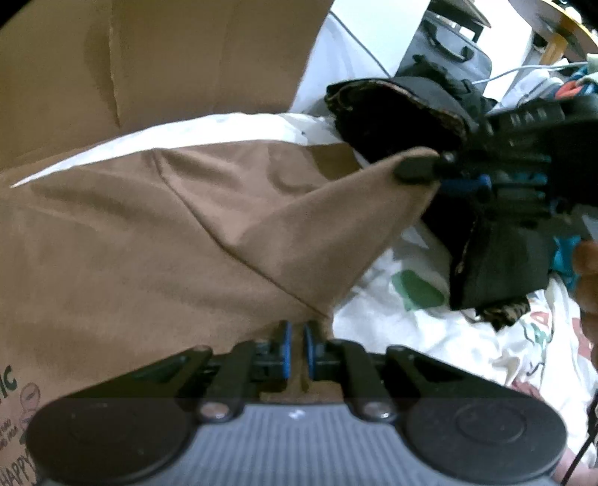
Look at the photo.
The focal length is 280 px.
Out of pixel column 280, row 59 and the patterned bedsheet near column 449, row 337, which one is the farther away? Pixel column 280, row 59.
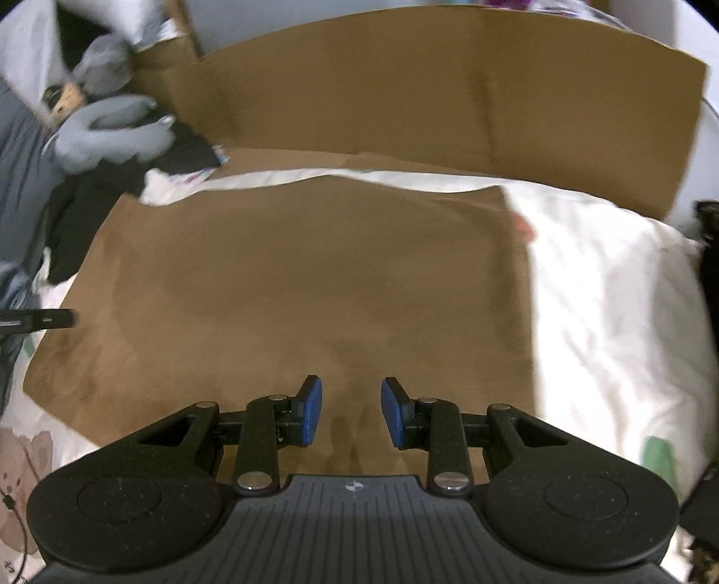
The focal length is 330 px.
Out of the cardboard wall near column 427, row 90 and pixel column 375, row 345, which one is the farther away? The cardboard wall near column 427, row 90.
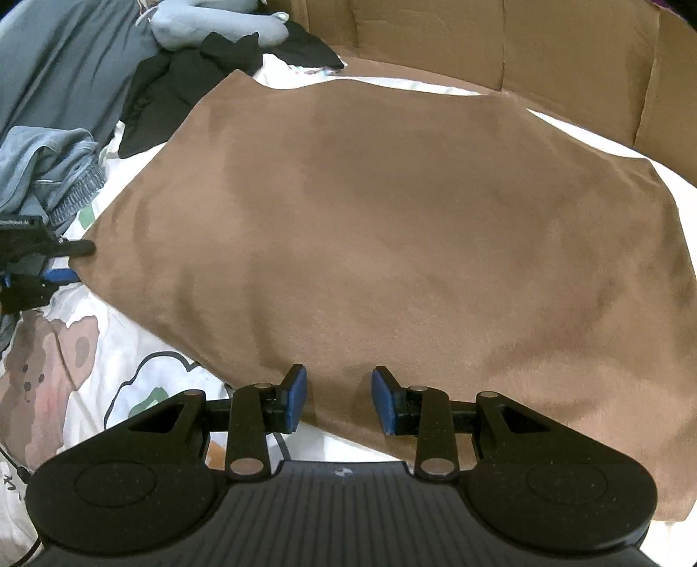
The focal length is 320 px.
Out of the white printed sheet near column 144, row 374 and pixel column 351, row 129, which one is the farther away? Pixel column 351, row 129.
